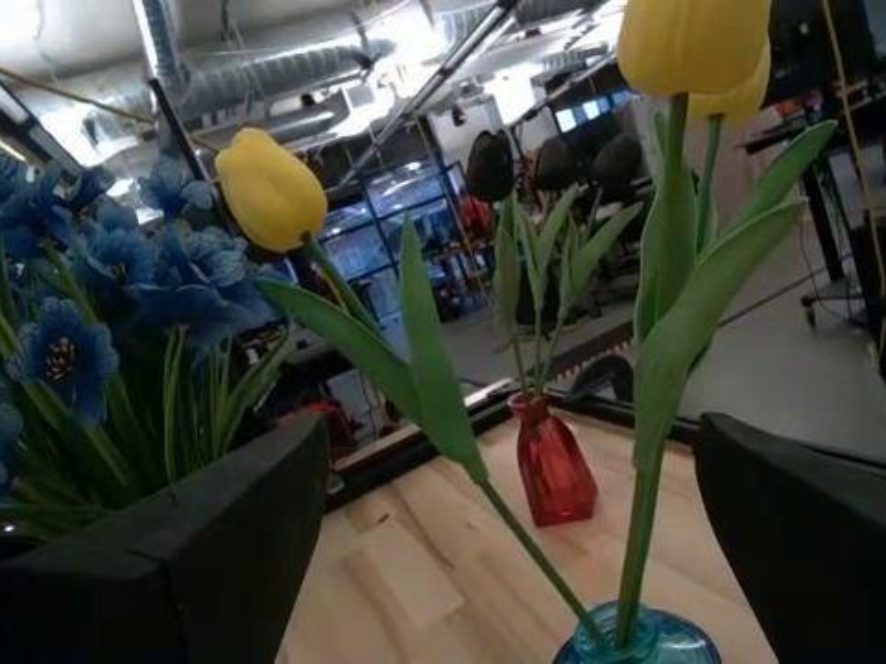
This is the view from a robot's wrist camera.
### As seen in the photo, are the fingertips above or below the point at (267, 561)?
In the photo, the fingertips are above the point at (267, 561).

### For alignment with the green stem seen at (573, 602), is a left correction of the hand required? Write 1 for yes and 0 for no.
0

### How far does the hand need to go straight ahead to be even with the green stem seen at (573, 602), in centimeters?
Approx. 8.4cm.

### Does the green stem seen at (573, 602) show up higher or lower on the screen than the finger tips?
In the image, the green stem seen at (573, 602) appears lower than the finger tips.

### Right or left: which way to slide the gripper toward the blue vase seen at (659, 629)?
The answer is right.

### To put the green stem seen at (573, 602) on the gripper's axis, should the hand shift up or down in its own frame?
It's down in the gripper's frame.

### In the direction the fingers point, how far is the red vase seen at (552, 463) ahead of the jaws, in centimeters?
About 33.5cm.

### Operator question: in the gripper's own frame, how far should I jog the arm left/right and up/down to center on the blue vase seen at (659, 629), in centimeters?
You'd move 6.5cm right and 13.1cm down.

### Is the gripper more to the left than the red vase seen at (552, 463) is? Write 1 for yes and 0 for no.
1

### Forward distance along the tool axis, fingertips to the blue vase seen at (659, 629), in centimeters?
7.8cm forward.

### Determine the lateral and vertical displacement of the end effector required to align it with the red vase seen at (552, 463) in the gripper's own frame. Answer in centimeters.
Go 6.5cm right and 22.1cm down.

